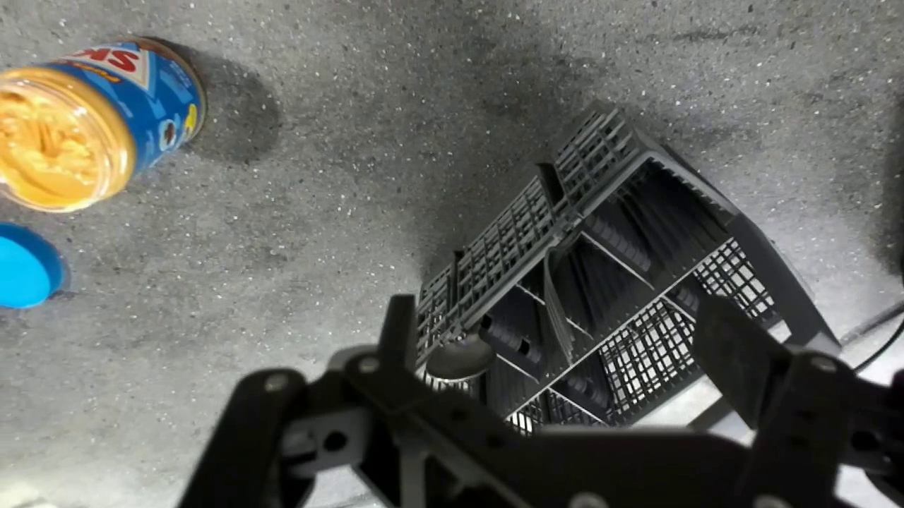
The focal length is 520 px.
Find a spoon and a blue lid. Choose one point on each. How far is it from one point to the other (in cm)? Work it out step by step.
Spoon: at (461, 359), depth ~ 29.1 cm
Blue lid: at (25, 268), depth ~ 41.5 cm
Difference across the image ~ 35.1 cm
Depth difference = 41.5 - 29.1 = 12.4 cm
Straight-line distance = sqrt(difference across the image**2 + depth difference**2) = sqrt(35.1**2 + 12.4**2) = 37.2 cm
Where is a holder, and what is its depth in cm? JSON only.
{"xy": [508, 240], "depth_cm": 34.4}
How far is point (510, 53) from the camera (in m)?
0.35
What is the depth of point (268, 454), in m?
0.09
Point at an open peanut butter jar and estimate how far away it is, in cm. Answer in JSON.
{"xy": [57, 142], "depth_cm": 26.3}
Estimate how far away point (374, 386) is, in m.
0.11
